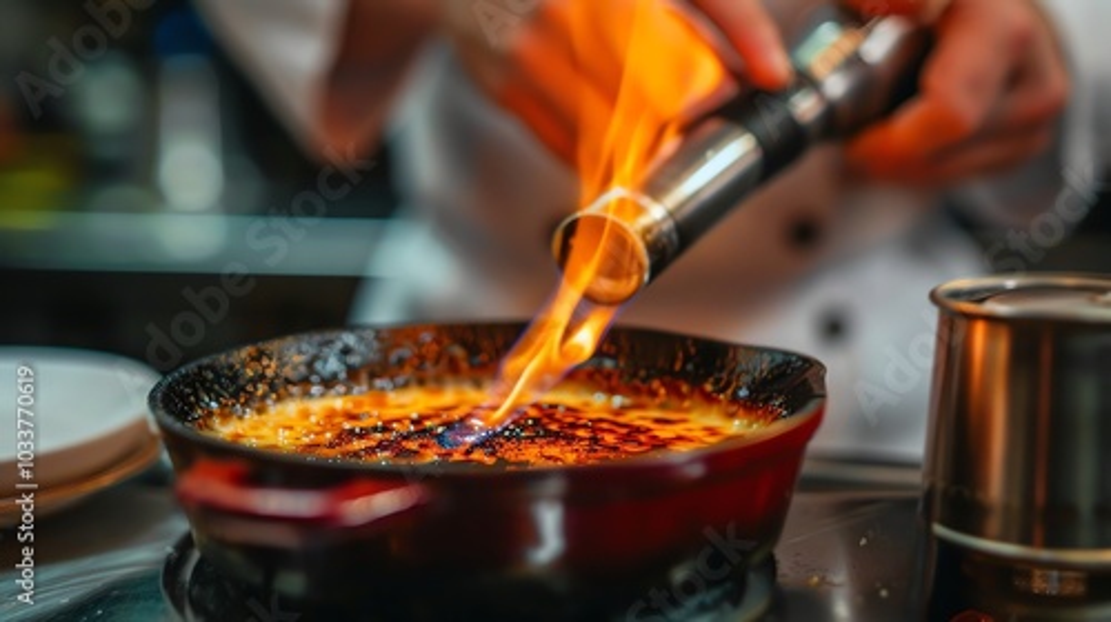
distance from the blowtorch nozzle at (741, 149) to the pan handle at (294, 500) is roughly 0.19 m
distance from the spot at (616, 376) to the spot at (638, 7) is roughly 0.12 m
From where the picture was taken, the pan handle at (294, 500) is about 0.41 m away.
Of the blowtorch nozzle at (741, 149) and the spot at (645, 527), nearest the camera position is the spot at (645, 527).
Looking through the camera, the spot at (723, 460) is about 0.43 m away.
